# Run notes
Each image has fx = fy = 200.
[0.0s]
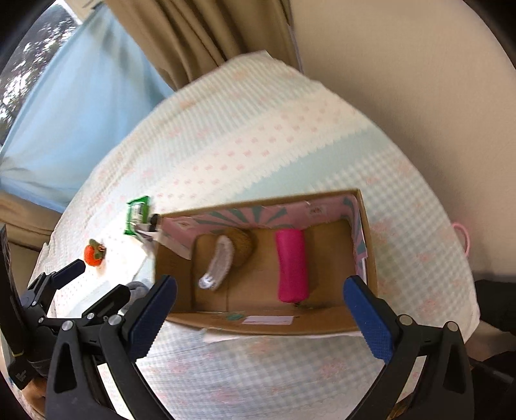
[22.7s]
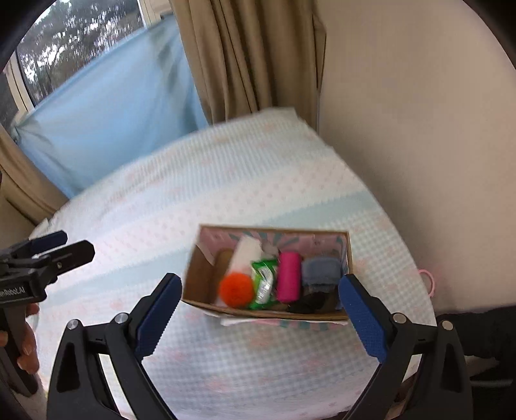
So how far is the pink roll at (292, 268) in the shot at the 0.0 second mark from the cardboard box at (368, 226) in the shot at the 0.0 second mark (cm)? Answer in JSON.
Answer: {"answer_cm": 11.1}
